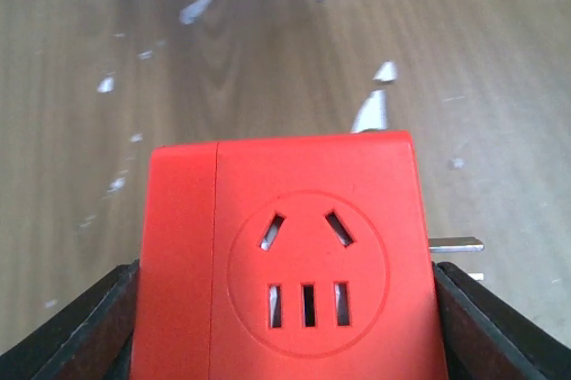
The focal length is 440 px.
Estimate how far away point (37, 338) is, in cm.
6.4
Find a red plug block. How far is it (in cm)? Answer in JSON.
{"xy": [288, 280], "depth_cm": 8.4}
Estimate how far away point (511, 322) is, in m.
0.067
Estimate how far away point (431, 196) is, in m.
0.178
